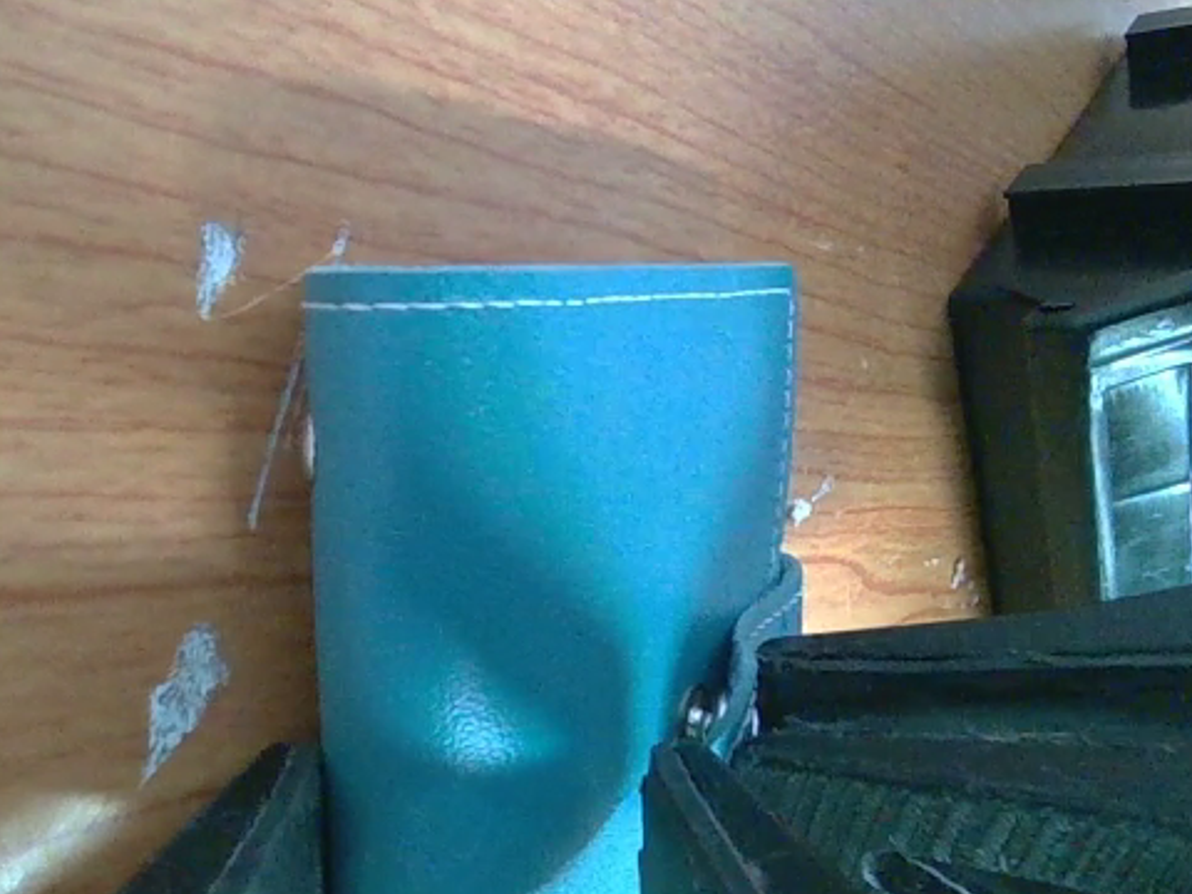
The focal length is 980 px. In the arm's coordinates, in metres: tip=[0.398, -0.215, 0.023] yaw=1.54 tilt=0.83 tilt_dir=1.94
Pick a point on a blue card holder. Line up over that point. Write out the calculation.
Blue card holder: pixel (550, 495)
Spot straight below the gripper: (480, 803)
Offset right in the picture ≈ 0.000 m
Offset up in the picture ≈ 0.031 m
Picture right, in the arm's axes = (cos(yaw), sin(yaw)) = (cos(1.54), sin(1.54)) = (0.031, 1.000)
Picture up, in the arm's axes = (-sin(yaw), cos(yaw)) = (-1.000, 0.031)
Move = offset right × picture right + offset up × picture up = 0.000 × (0.031, 1.000) + 0.031 × (-1.000, 0.031) = (-0.031, 0.001) m
New position = tip + move = (0.398, -0.215) + (-0.031, 0.001) = (0.367, -0.214) m
Length of the move = √((-0.031)² + 0.001²) = 0.031 m
Lined up already (within 0.02 m)? 0.031 ≥ 0.02, so no
